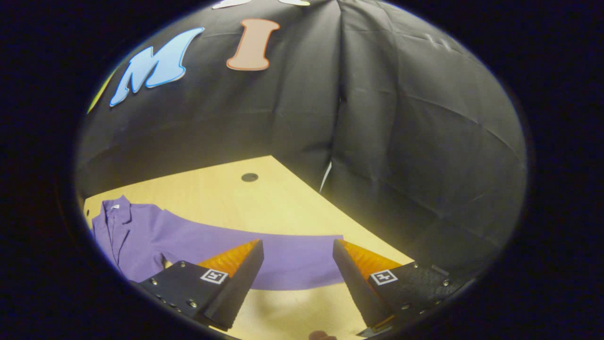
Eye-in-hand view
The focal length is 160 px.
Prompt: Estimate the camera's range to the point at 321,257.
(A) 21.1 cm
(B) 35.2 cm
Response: (A) 21.1 cm

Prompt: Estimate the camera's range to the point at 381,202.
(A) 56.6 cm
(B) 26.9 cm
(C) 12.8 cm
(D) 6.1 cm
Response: (A) 56.6 cm

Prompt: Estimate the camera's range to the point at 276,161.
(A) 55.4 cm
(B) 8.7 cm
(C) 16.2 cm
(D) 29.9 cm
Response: (A) 55.4 cm

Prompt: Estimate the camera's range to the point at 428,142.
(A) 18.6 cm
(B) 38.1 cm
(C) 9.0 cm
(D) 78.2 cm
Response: (B) 38.1 cm

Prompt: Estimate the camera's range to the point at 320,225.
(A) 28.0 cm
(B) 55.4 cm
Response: (A) 28.0 cm

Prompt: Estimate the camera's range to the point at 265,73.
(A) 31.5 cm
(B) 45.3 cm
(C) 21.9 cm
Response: (B) 45.3 cm

